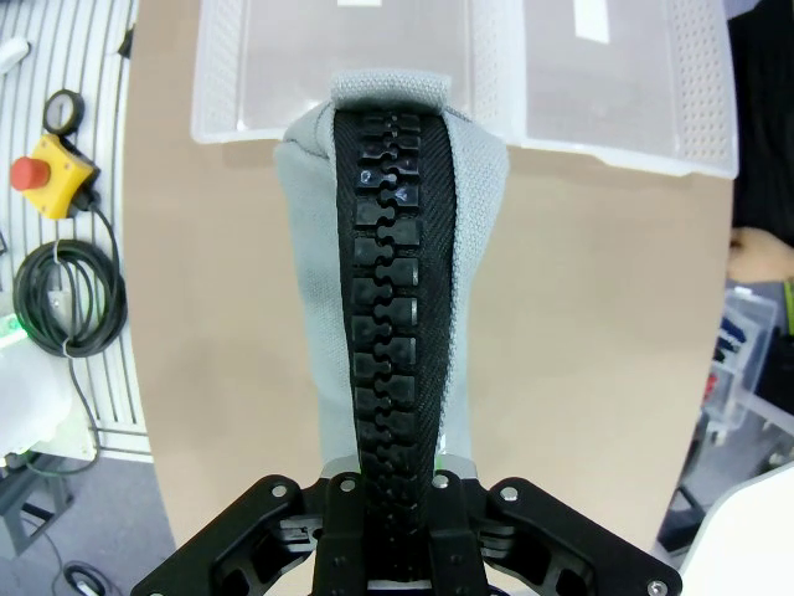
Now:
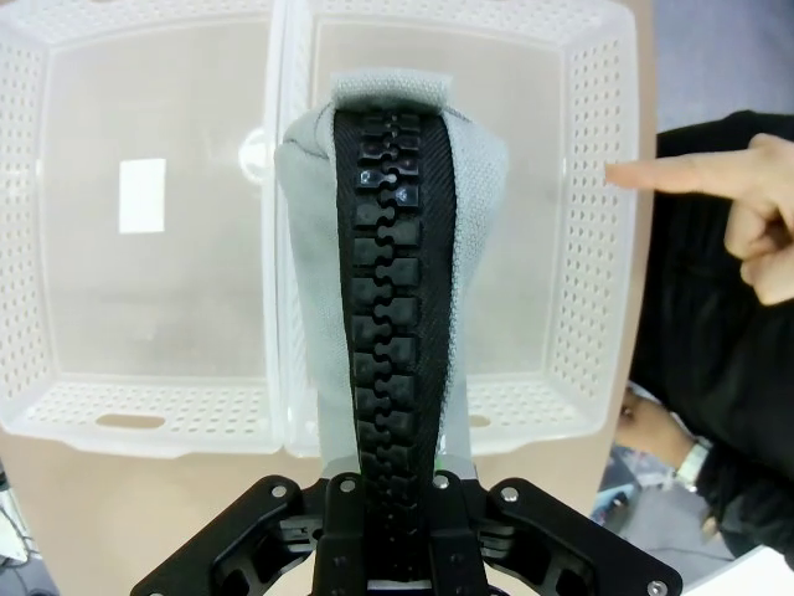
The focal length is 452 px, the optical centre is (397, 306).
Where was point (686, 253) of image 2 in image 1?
[756, 99]
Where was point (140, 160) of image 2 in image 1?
out of view
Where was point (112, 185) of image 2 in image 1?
out of view
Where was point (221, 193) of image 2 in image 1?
out of view
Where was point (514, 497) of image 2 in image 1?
on the gripper
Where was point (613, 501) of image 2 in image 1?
hidden
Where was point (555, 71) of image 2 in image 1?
out of view
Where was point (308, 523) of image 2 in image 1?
on the gripper
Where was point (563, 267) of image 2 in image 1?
[679, 73]
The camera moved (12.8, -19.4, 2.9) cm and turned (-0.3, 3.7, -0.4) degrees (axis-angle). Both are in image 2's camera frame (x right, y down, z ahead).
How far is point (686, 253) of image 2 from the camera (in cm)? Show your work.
In image 1: (756, 99)
Lens distortion: too large to triangulate
Estimated depth: about 36.5 cm
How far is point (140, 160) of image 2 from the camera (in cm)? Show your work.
In image 1: out of view, so can't triangulate
Estimated depth: about 26.5 cm
